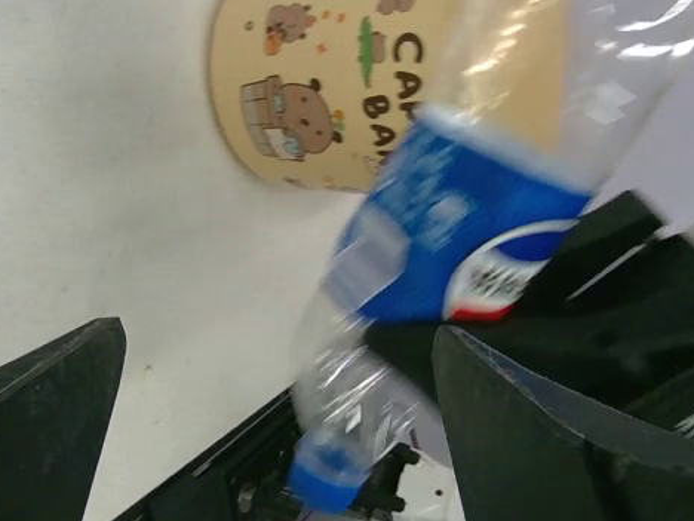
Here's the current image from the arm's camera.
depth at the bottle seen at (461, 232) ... 19 cm.
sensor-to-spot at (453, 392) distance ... 13 cm.
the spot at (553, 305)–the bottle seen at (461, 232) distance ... 7 cm.
